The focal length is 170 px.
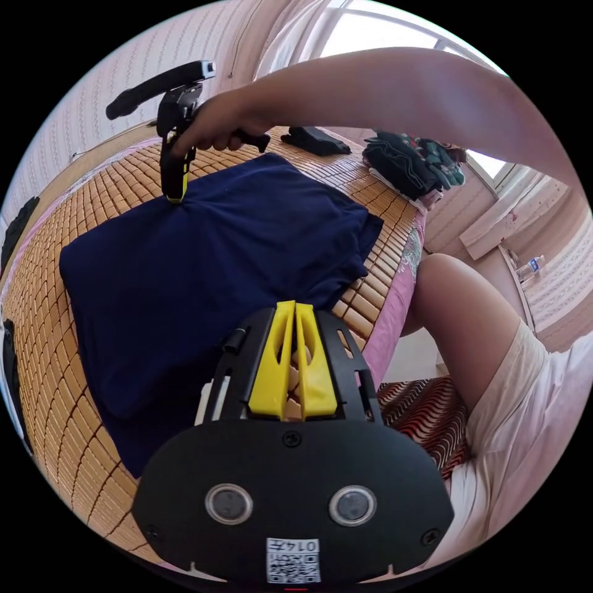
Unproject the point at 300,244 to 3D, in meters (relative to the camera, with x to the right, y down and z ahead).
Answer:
(0.003, -0.088, 0.255)

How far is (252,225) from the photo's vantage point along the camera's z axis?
24.6 centimetres

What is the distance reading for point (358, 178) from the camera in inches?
19.76

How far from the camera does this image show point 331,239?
0.272 meters

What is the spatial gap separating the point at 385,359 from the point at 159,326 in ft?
1.030

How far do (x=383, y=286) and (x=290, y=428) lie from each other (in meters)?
0.289

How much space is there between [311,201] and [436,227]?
1.866 m

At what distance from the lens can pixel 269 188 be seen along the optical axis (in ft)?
0.961

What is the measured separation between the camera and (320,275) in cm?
24.9

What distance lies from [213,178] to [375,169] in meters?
0.640

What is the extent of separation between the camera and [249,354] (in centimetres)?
8.0

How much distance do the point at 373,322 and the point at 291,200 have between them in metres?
0.257

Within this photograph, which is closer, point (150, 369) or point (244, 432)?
point (244, 432)

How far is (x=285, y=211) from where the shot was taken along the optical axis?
0.275 m

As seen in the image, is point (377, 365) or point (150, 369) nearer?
point (150, 369)

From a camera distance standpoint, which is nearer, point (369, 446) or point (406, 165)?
point (369, 446)

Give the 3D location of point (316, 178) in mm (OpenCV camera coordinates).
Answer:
(50, -340, 404)

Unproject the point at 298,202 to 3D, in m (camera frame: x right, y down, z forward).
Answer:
(0.000, -0.188, 0.293)

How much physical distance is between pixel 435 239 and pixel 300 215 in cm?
196.6

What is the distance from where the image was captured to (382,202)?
0.456 metres

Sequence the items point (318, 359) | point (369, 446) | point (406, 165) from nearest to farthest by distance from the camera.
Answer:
point (369, 446) → point (318, 359) → point (406, 165)

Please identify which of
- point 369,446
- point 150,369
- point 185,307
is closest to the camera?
point 369,446

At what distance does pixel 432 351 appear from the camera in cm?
107.9
